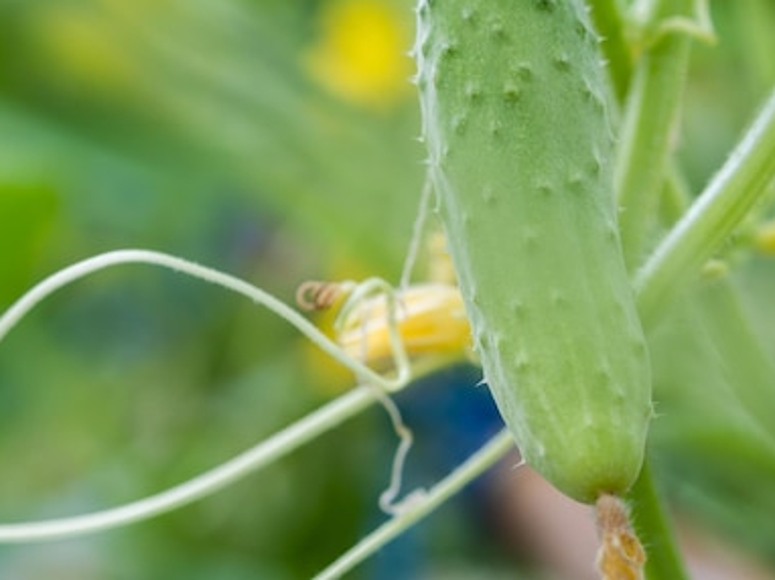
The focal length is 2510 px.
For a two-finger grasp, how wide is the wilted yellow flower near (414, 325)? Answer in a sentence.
The true width of the wilted yellow flower near (414, 325) is 1.2 centimeters.
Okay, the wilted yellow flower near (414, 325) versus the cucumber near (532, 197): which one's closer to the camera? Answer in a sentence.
Between the wilted yellow flower near (414, 325) and the cucumber near (532, 197), the one closer to the camera is the cucumber.
